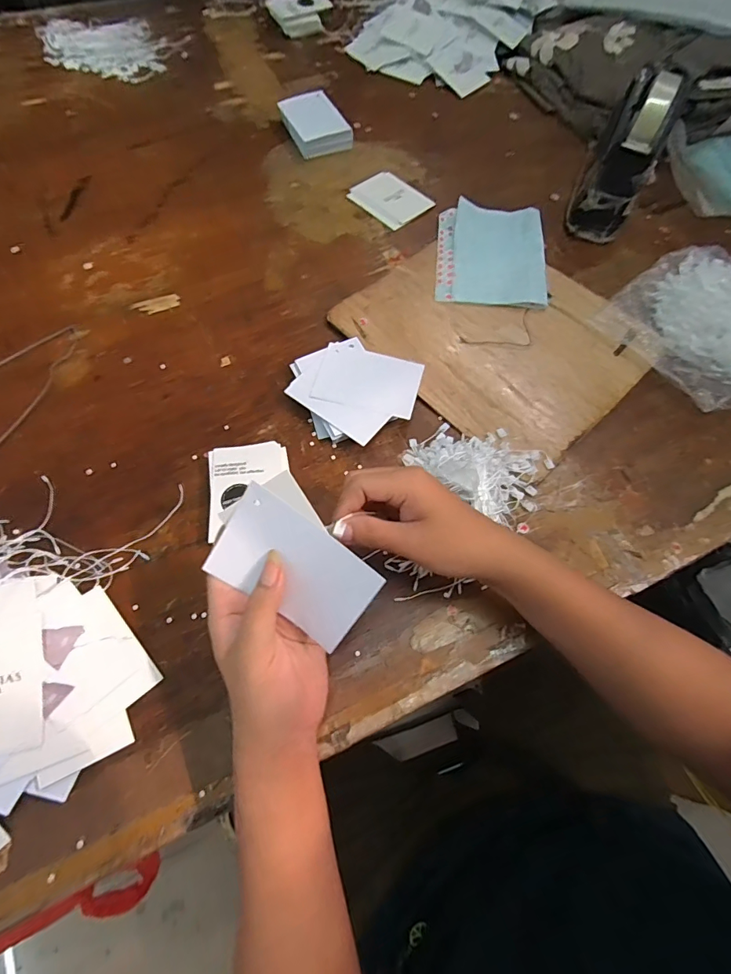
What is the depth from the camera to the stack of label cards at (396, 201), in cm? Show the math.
Opposite edges: (346, 195), (435, 204)
True size parallel to the image plane ≈ 11.5 cm
Size in pixels = √((435 − 346)² + (204 − 195)²) = 89 px
Focal length ≈ 450 px
Depth = focal length × true size / size in pixels = 450 × 11.5 / 89 = 58.1 cm
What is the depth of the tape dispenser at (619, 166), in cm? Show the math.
Opposite edges: (668, 70), (583, 241)
True size parallel to the image plane ≈ 22.9 cm
Size in pixels = √((668 − 583)² + (241 − 70)²) = 191 px
Depth = focal length × true size / size in pixels = 450 × 22.9 / 191 = 54.0 cm
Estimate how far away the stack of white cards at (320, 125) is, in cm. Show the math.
Opposite edges: (307, 92), (326, 155)
True size parallel to the image plane ≈ 9.2 cm
Size in pixels = √((326 − 307)² + (155 − 92)²) = 66 px
Depth = focal length × true size / size in pixels = 450 × 9.2 / 66 = 62.7 cm
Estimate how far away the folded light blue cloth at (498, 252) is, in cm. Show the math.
Opposite edges: (436, 252), (544, 252)
True size parallel to the image plane ≈ 12.9 cm
Size in pixels = 544 − 436 = 108 px
Depth = focal length × true size / size in pixels = 450 × 12.9 / 108 = 53.8 cm
